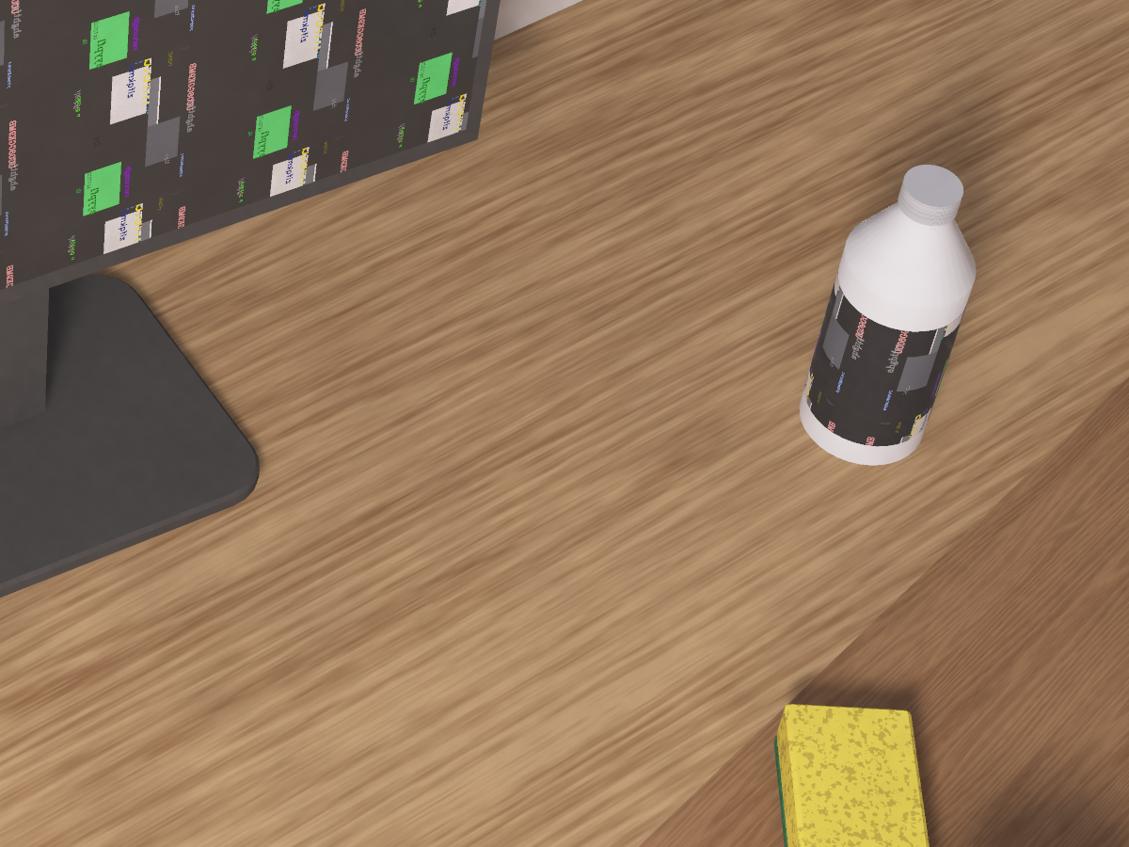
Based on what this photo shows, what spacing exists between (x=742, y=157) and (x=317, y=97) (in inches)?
14.04

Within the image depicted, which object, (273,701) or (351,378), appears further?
(351,378)

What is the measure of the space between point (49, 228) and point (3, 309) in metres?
0.059

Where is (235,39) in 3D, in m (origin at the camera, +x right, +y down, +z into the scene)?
(-0.152, -0.177, 1.477)

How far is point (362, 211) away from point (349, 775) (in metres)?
0.378

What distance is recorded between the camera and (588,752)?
1.522 m

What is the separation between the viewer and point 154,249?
5.083 ft

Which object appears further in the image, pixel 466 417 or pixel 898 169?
pixel 898 169

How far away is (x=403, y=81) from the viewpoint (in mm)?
1568

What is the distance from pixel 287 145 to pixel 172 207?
0.064 meters

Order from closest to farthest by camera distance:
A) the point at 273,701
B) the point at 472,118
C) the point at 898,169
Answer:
the point at 273,701
the point at 472,118
the point at 898,169

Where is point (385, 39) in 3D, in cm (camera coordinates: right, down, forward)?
(-8.6, -18.4, 153.8)

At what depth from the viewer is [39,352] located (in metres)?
1.569

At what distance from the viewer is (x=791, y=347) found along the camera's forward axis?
67.83 inches

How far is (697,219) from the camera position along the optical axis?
1.780 m

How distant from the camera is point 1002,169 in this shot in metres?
1.844

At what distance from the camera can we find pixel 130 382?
63.99 inches

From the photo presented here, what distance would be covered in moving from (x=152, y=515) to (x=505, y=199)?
31.2cm

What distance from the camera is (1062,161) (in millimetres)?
1857

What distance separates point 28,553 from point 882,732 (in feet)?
1.369

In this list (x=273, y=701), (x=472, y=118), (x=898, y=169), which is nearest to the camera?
(x=273, y=701)

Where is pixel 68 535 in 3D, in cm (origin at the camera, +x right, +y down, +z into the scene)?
(-24.0, 5.4, 155.3)

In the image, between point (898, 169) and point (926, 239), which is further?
point (898, 169)
